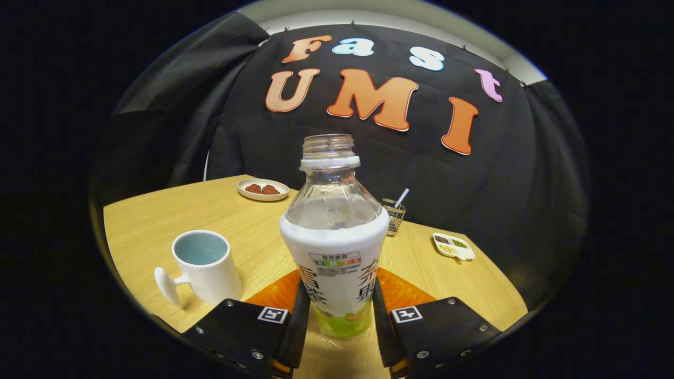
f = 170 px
Input: please estimate depth for the orange coaster seen at (400, 292)
[centimetres] Use a full sentence.
Output: Measured from the camera, the orange coaster seen at (400, 292) is 9.4 centimetres away.
Input: The bottle seen at (335, 247) is how far from the camera, in centimetres? Use a full sentence.
Output: The camera's distance to the bottle seen at (335, 247) comes out to 7.1 centimetres.
Input: Report the depth value at the spot at pixel (388, 185). [centimetres] Use a full sentence.
Output: In this image, the depth of the spot at pixel (388, 185) is roughly 64.7 centimetres.
Input: What's the range from the camera to the spot at pixel (482, 248), in centimetres? Use a full sentence.
Output: The distance from the camera to the spot at pixel (482, 248) is 60.0 centimetres.
Input: Depth ordering question: the spot at pixel (452, 290) in front of the spot at pixel (293, 214) relative to the camera?
Output: No
Input: please estimate depth for the spot at pixel (248, 183)
[centimetres] Use a full sentence.
Output: In camera coordinates, the spot at pixel (248, 183) has a depth of 60.2 centimetres.
